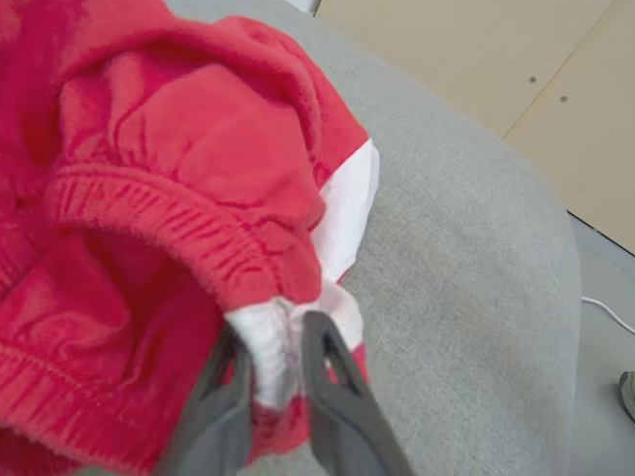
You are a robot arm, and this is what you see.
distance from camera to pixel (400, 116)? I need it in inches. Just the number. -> 15.9
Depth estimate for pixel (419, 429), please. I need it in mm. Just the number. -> 189
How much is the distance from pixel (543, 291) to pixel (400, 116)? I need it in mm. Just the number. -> 180
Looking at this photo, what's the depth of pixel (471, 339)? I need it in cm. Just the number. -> 24.1
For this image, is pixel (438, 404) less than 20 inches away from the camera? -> yep
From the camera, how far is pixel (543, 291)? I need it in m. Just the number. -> 0.299
